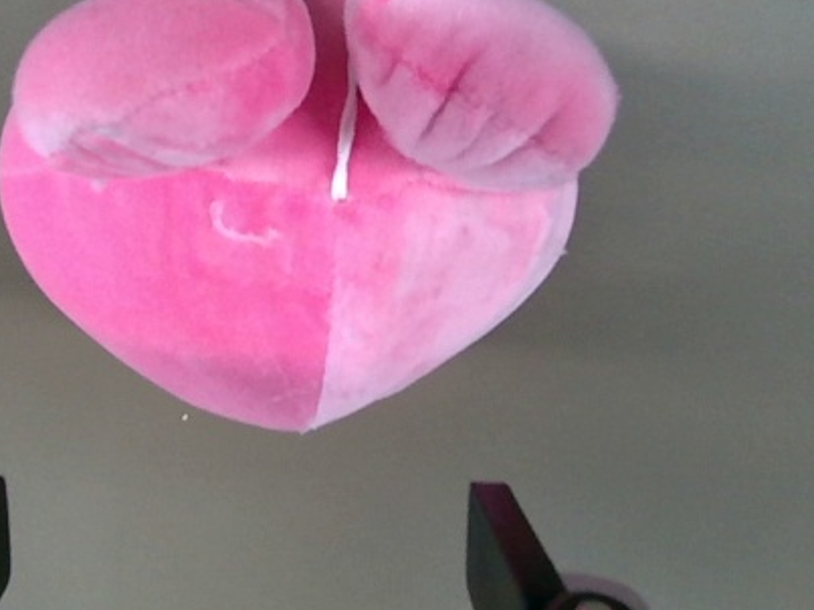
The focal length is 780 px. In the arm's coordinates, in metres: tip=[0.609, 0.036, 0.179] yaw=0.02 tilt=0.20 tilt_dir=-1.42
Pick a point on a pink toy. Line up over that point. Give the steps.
Pink toy: pixel (289, 162)
Where the gripper would land: (251, 385)
Offset right in the picture ≈ 0.010 m
Offset up in the picture ≈ 0.066 m
Picture right, in the arm's axes = (cos(yaw), sin(yaw)) = (cos(0.02), sin(0.02)) = (1.000, 0.020)
Picture up, in the arm's axes = (-sin(yaw), cos(yaw)) = (-0.020, 1.000)
Move = offset right * picture right + offset up * picture up = 0.010 * (1.000, 0.020) + 0.066 * (-0.020, 1.000) = (0.009, 0.066) m
Target = tip + move = (0.609, 0.036) + (0.009, 0.066) = (0.618, 0.102) m
Distance to move = sqrt(0.009^2 + 0.066^2) = 0.067 m
Lined up before the move (within 0.02 m)? 0.067 >= 0.02, so no
